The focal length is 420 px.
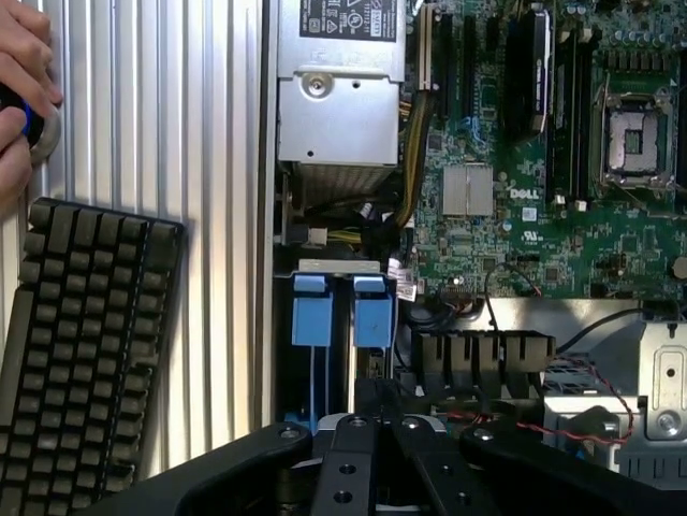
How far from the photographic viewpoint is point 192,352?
15.34 inches

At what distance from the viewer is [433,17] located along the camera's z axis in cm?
36.3

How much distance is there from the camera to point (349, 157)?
222 mm

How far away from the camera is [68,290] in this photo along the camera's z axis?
34.9 cm

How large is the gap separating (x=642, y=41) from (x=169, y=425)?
559mm

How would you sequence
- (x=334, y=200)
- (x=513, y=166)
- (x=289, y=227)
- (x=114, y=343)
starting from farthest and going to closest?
1. (x=513, y=166)
2. (x=114, y=343)
3. (x=334, y=200)
4. (x=289, y=227)

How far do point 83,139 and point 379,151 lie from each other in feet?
0.988

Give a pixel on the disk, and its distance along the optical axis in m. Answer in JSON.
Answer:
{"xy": [373, 320], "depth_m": 0.234}

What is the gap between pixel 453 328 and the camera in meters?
0.386

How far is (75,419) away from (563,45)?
52.2 cm

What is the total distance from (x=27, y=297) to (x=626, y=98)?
54.8cm

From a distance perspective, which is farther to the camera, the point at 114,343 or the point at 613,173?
the point at 613,173

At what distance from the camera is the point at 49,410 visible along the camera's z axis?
348mm

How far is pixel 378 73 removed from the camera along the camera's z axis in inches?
8.66

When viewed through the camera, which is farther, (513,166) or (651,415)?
(513,166)

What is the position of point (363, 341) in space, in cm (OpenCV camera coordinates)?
(1.1, 4.3, 23.4)

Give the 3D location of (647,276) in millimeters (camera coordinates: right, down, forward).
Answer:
(283, 13, 388)

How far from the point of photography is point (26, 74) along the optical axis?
335mm
